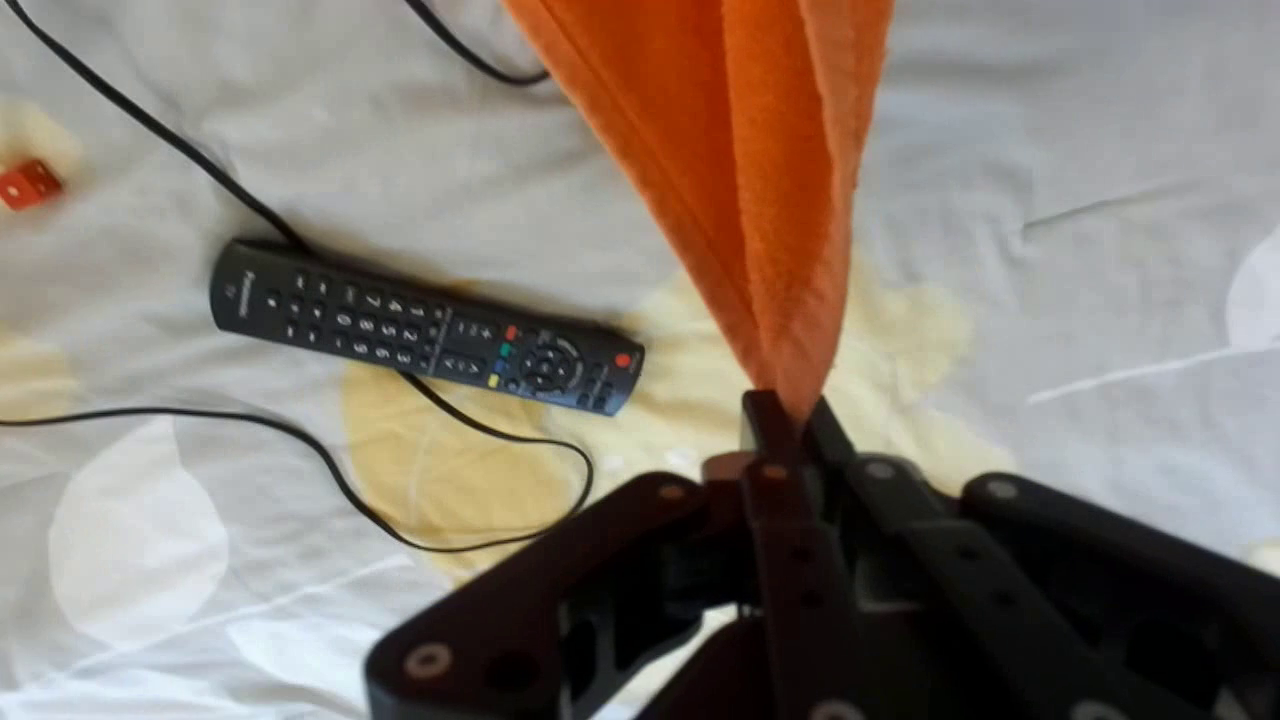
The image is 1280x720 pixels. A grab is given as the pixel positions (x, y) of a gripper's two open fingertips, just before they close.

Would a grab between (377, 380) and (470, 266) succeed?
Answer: Yes

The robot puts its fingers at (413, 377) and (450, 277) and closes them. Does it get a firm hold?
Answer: Yes

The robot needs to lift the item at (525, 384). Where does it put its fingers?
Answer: [[427, 383], [461, 276]]

